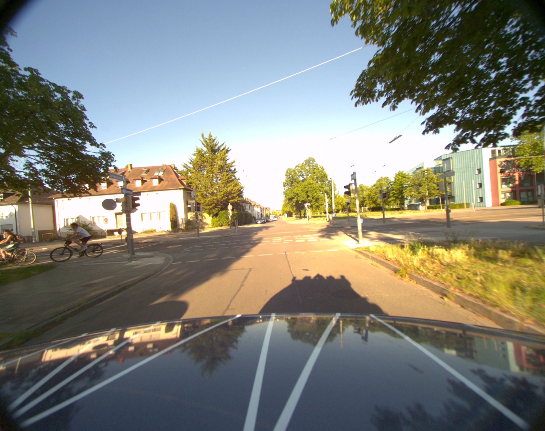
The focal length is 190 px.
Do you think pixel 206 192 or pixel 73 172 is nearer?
pixel 73 172

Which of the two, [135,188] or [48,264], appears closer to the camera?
[48,264]

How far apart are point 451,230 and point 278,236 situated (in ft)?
37.7

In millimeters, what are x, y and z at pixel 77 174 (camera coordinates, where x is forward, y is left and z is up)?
(8997, 9211, 2020)

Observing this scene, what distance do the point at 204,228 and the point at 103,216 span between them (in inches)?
741

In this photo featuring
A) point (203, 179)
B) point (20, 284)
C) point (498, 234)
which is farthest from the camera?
point (203, 179)

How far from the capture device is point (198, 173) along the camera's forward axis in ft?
105

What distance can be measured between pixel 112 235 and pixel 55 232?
14731 mm

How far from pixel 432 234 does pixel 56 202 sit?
170ft

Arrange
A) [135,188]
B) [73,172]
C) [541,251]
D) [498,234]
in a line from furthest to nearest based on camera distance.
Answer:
[135,188]
[498,234]
[73,172]
[541,251]

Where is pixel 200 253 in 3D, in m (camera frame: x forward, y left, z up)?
(9.90, 3.80, -1.87)

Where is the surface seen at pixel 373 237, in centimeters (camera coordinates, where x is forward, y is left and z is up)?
(1142, -597, -120)

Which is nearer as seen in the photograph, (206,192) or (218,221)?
(206,192)

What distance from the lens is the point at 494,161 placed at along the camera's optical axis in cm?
4145

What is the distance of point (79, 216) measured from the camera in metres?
33.2

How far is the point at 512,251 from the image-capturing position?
18.9 ft

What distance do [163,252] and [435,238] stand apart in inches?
577

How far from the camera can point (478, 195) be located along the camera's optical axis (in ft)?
144

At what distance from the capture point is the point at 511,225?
468 inches

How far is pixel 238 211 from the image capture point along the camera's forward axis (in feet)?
144

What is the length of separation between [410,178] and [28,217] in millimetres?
75146

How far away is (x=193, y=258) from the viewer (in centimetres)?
865

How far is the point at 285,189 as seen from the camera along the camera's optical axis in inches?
1769
